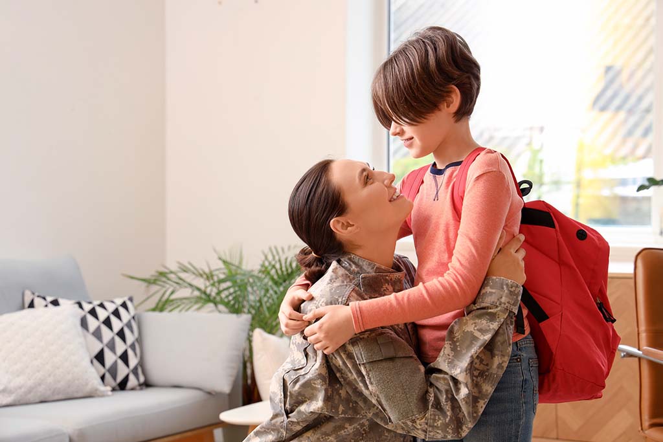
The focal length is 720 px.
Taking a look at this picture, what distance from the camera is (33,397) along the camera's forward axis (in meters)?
2.71

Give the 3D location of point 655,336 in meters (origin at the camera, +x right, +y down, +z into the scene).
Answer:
(1.00, 0.35, 2.22)

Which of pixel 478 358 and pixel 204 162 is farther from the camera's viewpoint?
pixel 204 162

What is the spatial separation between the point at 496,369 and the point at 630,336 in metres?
1.71

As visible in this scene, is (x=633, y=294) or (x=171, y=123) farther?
(x=171, y=123)

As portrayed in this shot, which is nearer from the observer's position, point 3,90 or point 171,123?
point 3,90

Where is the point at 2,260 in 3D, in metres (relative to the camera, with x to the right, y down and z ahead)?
(-1.37, 0.17, 3.01)

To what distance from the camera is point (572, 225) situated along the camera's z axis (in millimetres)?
1353

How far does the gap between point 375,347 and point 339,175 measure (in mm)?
325

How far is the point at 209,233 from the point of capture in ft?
13.4

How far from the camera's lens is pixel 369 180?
1361 millimetres

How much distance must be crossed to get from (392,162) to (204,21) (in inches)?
52.8

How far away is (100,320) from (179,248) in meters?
1.14

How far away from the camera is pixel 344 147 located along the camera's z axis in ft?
12.0

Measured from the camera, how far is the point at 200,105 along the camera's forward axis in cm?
411

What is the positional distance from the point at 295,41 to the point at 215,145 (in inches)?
29.1

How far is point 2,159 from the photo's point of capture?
328cm

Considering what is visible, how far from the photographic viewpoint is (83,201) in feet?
12.2

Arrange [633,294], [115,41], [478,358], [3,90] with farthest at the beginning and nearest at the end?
1. [115,41]
2. [3,90]
3. [633,294]
4. [478,358]

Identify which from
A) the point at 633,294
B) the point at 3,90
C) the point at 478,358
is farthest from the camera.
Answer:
the point at 3,90

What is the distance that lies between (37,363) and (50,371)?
57 mm

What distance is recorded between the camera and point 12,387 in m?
2.66

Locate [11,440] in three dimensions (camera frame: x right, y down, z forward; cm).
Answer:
(-100, 69, 226)
